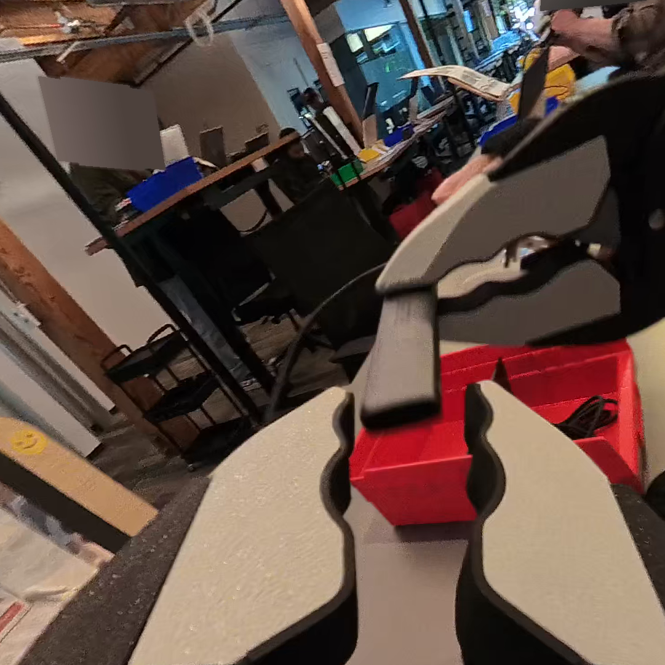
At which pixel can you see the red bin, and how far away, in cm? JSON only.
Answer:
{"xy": [421, 478], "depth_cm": 47.5}

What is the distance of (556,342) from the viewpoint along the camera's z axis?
7.64 inches

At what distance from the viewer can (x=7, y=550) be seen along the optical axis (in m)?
0.422

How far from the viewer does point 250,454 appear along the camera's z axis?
0.101 m

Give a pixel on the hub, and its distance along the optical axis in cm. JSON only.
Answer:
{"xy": [400, 357], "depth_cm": 14.8}

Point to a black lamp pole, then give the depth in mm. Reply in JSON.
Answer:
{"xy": [82, 203], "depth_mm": 2002}

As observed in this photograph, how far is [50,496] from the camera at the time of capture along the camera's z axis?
1.524ft

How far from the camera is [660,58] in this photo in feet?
5.907

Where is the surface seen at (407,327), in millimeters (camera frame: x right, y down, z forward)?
(27, 1, 165)

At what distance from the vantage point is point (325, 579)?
0.069m

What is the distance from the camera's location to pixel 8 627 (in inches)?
15.36

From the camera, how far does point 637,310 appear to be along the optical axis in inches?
7.39

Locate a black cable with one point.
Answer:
(587, 411)
